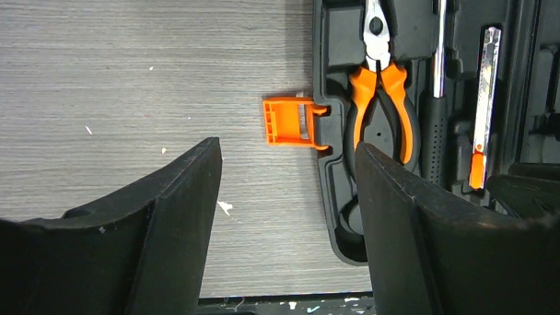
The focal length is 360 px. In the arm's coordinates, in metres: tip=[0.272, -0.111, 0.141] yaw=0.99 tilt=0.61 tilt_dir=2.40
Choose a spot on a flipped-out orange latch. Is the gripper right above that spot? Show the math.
Flipped-out orange latch: at (280, 109)
Where the gripper would land: (269, 80)
Error right in the image ≈ 0.008 m
Error up in the image ≈ -0.021 m
Image right, in the arm's axes = (cos(yaw), sin(yaw)) = (cos(0.99), sin(0.99)) = (0.549, 0.836)
Image up, in the arm's axes = (-sin(yaw), cos(yaw)) = (-0.836, 0.549)
Move = error right × image right + error up × image up = 0.008 × (0.549, 0.836) + (-0.021) × (-0.836, 0.549) = (0.022, -0.005) m
New position = tip + move = (0.272, -0.111) + (0.022, -0.005) = (0.294, -0.116) m
Distance to move = √(0.022² + (-0.005)²) = 0.023 m
Lined up (within 0.02 m)? 0.023 ≥ 0.02, so no
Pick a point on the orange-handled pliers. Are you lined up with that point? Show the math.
Orange-handled pliers: at (377, 34)
Where the gripper would land: (269, 80)
Error right in the image ≈ 0.072 m
Error up in the image ≈ 0.036 m
Image right, in the arm's axes = (cos(yaw), sin(yaw)) = (cos(0.99), sin(0.99)) = (0.549, 0.836)
Image up, in the arm's axes = (-sin(yaw), cos(yaw)) = (-0.836, 0.549)
Move = error right × image right + error up × image up = 0.072 × (0.549, 0.836) + 0.036 × (-0.836, 0.549) = (0.009, 0.080) m
New position = tip + move = (0.272, -0.111) + (0.009, 0.080) = (0.281, -0.031) m
Distance to move = √(0.009² + 0.080²) = 0.081 m
Lined up (within 0.02 m)? 0.081 ≥ 0.02, so no
